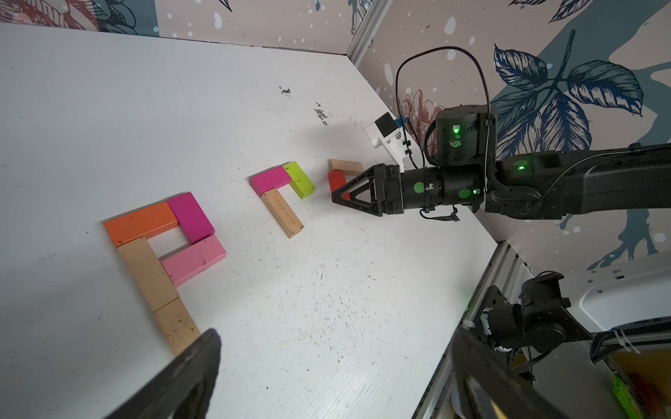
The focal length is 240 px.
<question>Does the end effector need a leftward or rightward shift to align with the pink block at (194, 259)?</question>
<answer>Left.</answer>
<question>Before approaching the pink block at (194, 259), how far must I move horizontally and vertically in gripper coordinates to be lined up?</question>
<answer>6.2 in to the left and 3.3 in down.</answer>
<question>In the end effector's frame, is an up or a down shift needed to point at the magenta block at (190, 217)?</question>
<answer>Down.</answer>
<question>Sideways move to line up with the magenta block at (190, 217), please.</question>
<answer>6.9 in to the left.</answer>
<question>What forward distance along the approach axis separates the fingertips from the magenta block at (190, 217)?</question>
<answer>Around 7.4 in.</answer>
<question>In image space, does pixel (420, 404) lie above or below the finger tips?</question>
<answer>Below.</answer>
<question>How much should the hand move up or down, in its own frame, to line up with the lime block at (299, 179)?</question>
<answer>2.2 in down.</answer>
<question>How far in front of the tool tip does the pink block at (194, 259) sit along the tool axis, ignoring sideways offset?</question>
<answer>Around 6.0 in.</answer>
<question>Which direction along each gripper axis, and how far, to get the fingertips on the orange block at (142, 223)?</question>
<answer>8.4 in to the left, 1.9 in down and 6.4 in forward.</answer>
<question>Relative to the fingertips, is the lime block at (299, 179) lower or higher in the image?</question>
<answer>Higher.</answer>
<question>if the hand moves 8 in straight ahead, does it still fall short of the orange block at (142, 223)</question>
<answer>No.</answer>
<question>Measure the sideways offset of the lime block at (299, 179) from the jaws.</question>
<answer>2.3 in to the left.</answer>
